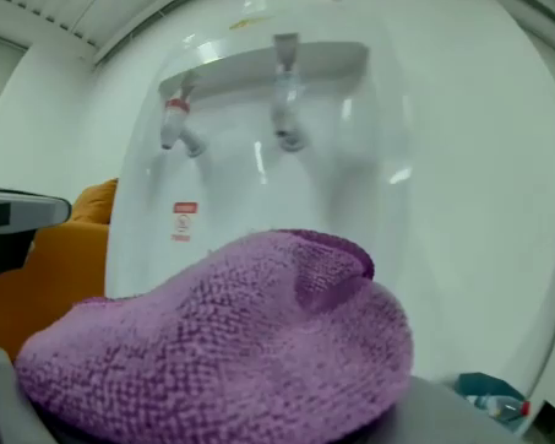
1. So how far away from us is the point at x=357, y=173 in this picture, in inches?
6.1in.
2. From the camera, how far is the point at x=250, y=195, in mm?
175mm.
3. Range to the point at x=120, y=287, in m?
0.186m.
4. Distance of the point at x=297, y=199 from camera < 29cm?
Yes.
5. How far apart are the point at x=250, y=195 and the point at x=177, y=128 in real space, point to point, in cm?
9.7cm.
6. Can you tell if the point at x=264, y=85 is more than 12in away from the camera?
No.
